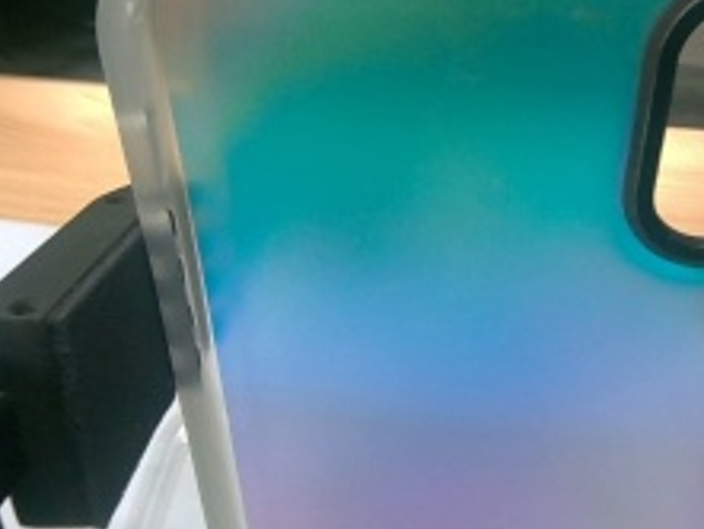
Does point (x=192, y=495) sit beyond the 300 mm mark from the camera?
No.
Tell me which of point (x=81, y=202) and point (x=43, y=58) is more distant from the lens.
Point (x=43, y=58).
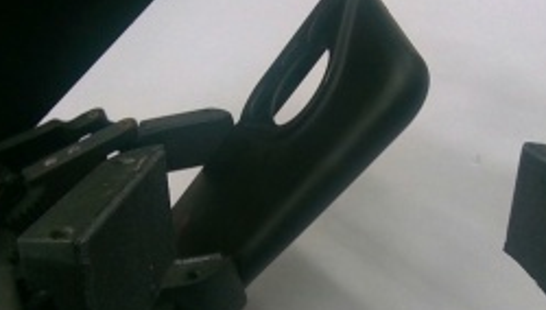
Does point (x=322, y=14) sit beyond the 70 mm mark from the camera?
Yes.
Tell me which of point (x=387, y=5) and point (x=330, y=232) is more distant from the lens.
Point (x=387, y=5).
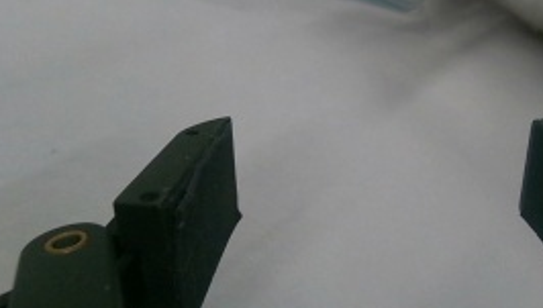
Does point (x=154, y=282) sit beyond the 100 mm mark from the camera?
No.
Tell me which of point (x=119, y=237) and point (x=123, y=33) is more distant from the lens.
Point (x=123, y=33).
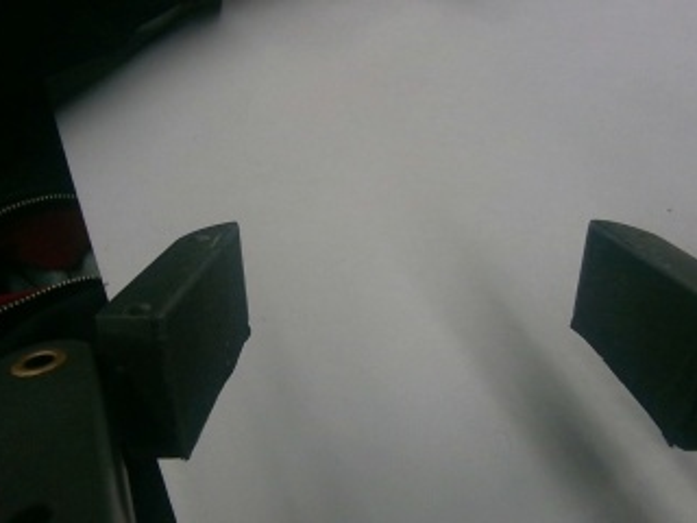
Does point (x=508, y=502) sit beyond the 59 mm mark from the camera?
Yes.
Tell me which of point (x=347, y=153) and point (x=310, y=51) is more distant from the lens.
Point (x=310, y=51).
